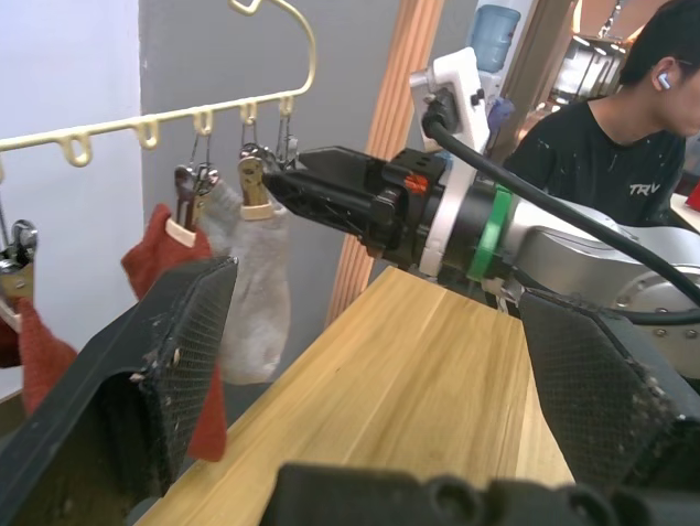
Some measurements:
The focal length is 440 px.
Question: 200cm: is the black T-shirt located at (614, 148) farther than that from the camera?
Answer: No.

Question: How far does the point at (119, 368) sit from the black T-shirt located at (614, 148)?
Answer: ~104.0cm.

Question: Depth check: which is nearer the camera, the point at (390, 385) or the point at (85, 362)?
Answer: The point at (85, 362).

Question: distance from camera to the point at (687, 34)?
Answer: ~75.0cm.

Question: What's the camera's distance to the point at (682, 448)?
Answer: ~6.1cm.

